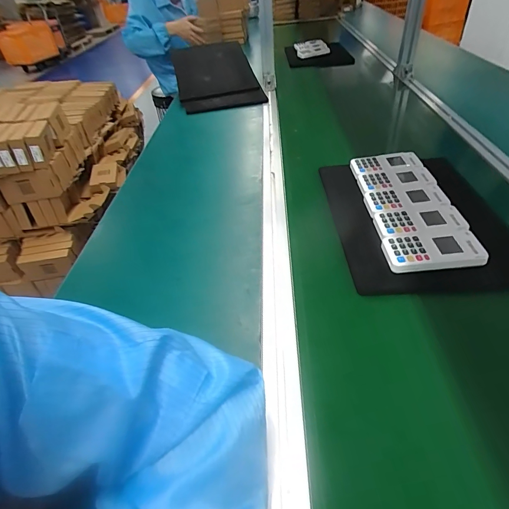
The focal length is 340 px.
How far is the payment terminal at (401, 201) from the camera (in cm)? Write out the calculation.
Edge pixels: (365, 205), (443, 192)
Physical span ≈ 13.1 cm
Span in pixels = √((443 - 365)² + (205 - 192)²) = 79 px
Depth = focal length × physical span / span in pixels = 340 × 13.1 / 79 = 56.4 cm
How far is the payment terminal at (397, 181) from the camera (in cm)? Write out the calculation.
Edge pixels: (358, 185), (434, 178)
Physical span ≈ 13.6 cm
Span in pixels = √((434 - 358)² + (185 - 178)²) = 76 px
Depth = focal length × physical span / span in pixels = 340 × 13.6 / 76 = 60.8 cm
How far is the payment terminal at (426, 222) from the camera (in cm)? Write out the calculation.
Edge pixels: (374, 225), (463, 216)
Physical span ≈ 13.5 cm
Span in pixels = √((463 - 374)² + (225 - 216)²) = 89 px
Depth = focal length × physical span / span in pixels = 340 × 13.5 / 89 = 51.6 cm
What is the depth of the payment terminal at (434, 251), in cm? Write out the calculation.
Edge pixels: (384, 257), (484, 247)
Physical span ≈ 13.8 cm
Span in pixels = √((484 - 384)² + (257 - 247)²) = 100 px
Depth = focal length × physical span / span in pixels = 340 × 13.8 / 100 = 46.9 cm
